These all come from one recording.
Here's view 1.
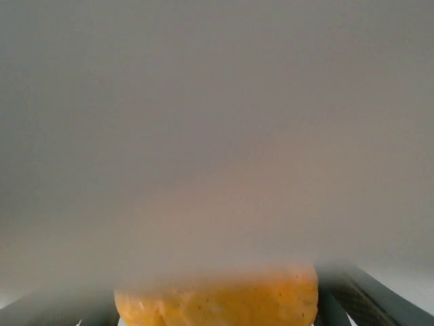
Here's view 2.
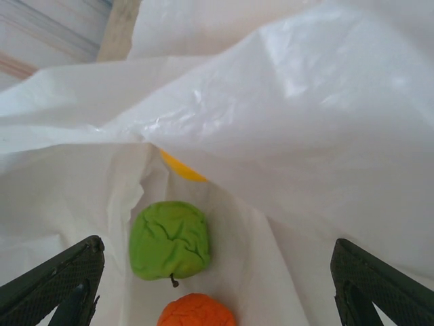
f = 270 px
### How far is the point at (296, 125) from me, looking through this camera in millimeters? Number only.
196

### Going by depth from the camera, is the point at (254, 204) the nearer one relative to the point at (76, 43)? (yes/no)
Yes.

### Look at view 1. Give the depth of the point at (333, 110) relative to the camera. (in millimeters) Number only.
166

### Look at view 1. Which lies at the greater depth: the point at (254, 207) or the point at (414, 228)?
point at (254, 207)

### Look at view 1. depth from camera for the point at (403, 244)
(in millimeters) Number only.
126

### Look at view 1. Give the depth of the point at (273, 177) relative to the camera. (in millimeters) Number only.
236

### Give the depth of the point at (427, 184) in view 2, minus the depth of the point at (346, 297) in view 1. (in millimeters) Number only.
81

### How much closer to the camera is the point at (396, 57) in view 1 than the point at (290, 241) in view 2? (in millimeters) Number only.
42

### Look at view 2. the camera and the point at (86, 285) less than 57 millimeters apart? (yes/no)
No.

